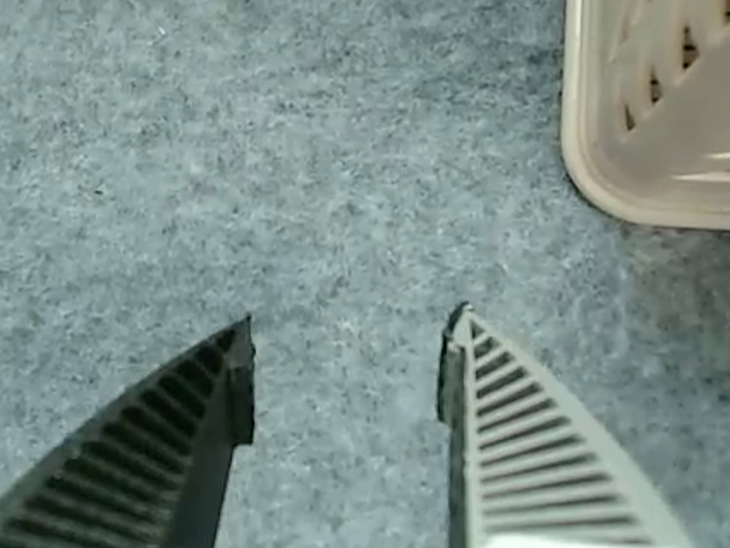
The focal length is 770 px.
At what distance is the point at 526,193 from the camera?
180mm

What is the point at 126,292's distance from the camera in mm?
179

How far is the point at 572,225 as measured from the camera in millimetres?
179

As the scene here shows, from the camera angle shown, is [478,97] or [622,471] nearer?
[622,471]

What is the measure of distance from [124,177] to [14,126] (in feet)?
0.105

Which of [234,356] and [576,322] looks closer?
[234,356]

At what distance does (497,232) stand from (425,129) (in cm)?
2.9

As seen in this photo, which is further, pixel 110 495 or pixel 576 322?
pixel 576 322

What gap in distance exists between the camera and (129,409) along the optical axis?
10.9 centimetres

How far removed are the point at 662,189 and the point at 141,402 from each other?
11.3cm

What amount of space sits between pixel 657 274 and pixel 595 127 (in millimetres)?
35

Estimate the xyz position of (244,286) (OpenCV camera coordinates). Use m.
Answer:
(-0.028, 0.003, 0.179)

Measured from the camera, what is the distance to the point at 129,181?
7.18 inches

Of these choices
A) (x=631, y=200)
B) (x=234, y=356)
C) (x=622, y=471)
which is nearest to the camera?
(x=622, y=471)

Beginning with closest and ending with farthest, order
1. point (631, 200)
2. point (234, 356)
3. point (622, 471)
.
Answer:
point (622, 471) < point (234, 356) < point (631, 200)

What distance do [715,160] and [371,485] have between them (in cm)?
9.4

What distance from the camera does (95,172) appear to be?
0.600ft

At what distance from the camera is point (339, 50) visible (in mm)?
185

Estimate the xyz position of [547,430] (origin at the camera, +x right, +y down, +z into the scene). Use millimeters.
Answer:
(22, 19, 99)

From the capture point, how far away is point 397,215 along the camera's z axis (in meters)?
0.180

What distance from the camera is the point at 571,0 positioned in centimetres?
18.0

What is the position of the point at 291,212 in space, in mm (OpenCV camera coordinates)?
(-17, -14, 180)

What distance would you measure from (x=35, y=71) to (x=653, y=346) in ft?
0.523
